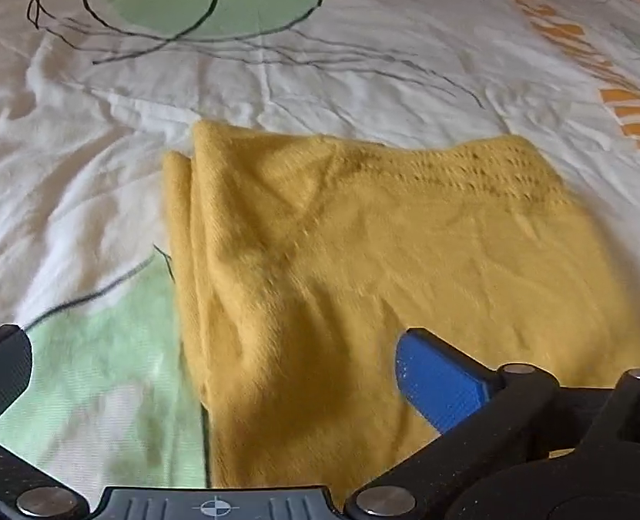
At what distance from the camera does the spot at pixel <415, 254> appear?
~0.227 m
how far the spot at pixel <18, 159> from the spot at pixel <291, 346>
~0.186 m
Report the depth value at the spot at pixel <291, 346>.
~0.171 m
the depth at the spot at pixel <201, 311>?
~0.190 m
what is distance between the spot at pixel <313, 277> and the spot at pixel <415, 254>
~0.045 m
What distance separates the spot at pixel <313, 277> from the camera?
~0.209 m
